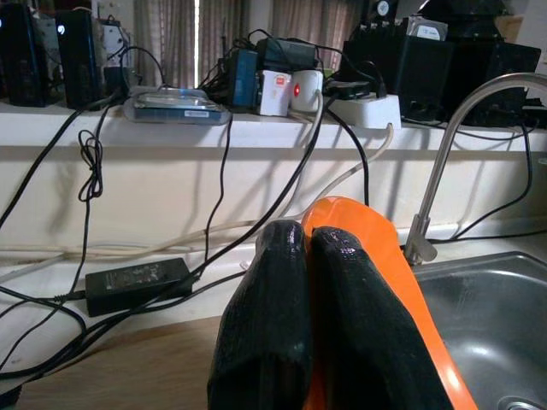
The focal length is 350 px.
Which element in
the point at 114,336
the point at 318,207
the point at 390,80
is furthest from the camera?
the point at 390,80

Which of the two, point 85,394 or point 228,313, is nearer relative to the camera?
point 228,313

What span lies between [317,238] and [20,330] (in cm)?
45.5

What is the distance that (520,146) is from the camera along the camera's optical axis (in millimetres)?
662

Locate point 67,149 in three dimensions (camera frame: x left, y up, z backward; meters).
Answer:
(0.259, 0.070, -0.425)

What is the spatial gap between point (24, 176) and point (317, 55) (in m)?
0.435

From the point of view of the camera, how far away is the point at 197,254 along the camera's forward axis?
517mm

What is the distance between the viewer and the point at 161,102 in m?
0.397

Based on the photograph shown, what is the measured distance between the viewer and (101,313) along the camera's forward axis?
43.3 cm

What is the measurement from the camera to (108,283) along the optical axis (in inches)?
17.69

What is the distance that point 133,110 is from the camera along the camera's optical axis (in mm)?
371

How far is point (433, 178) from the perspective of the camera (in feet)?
1.888

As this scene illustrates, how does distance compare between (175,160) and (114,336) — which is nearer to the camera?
(114,336)

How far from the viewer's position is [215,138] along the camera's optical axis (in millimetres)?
453

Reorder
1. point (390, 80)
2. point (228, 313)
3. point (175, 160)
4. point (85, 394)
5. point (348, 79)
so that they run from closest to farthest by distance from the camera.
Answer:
1. point (228, 313)
2. point (85, 394)
3. point (175, 160)
4. point (348, 79)
5. point (390, 80)

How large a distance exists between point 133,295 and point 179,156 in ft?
0.634

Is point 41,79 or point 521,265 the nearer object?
point 41,79

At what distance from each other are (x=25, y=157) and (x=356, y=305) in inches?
18.76

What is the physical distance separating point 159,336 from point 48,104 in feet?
1.039

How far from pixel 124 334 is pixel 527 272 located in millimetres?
698

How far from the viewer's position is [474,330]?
0.676 meters

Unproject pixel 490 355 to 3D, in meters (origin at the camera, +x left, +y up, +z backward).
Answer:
(-0.410, -0.289, -0.667)

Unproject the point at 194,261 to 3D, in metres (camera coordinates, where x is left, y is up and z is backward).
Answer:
(0.123, -0.083, -0.513)
